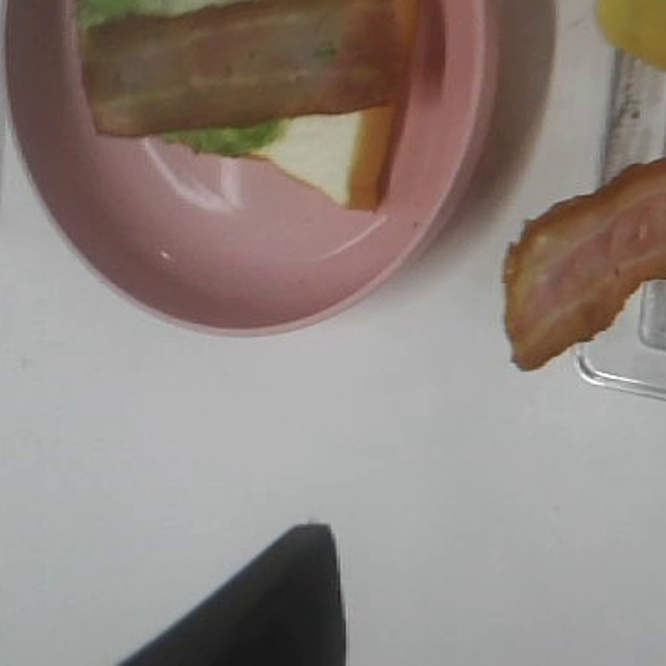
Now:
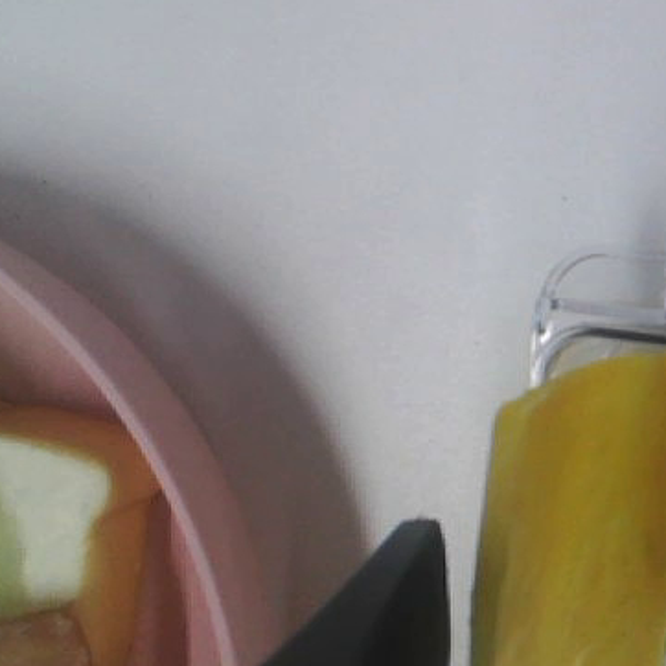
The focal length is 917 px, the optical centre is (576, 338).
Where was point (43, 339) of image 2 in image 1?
out of view
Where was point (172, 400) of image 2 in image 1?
out of view
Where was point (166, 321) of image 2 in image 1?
out of view
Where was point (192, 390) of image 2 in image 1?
out of view
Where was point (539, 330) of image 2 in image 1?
out of view
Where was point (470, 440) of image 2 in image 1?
out of view
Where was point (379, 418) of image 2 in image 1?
out of view
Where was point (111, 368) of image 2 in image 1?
out of view
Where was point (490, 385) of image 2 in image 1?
out of view
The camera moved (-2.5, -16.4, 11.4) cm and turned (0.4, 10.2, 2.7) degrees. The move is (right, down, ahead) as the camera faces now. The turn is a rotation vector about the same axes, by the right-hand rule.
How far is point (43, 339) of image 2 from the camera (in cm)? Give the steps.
Same point in image 1: out of view, so can't triangulate
Depth ~ 19.0 cm
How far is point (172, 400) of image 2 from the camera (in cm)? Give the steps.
Same point in image 1: out of view, so can't triangulate
Depth ~ 18.4 cm
